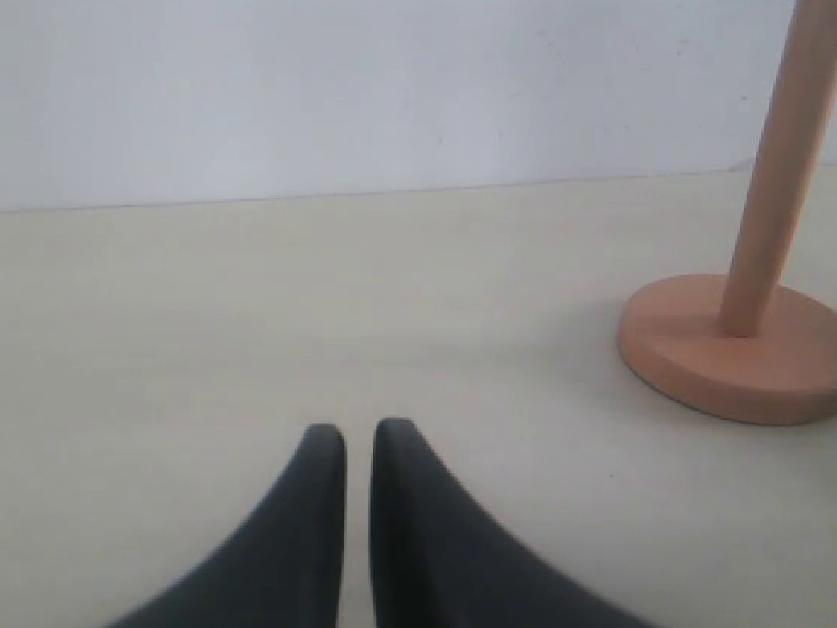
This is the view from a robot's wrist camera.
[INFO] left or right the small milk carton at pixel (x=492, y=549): can't see any small milk carton
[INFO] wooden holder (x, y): (x=734, y=352)
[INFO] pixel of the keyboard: not found
